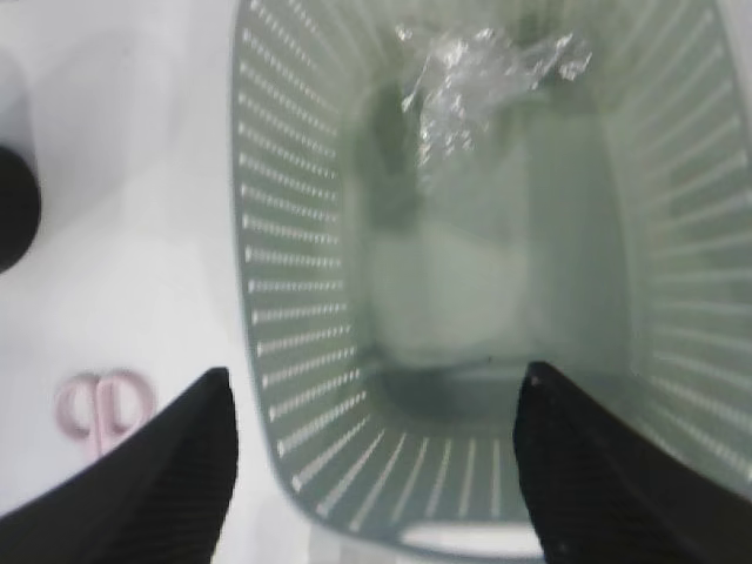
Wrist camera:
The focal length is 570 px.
Depth aside, aligning with the pink scissors at (103, 405) needs a move of 5.4 in left and 4.7 in down.
To bring the tool in line with the green basket at (295, 235), nudge it left.
The distance from the camera to the green basket at (295, 235) comes out to 9.5 in.
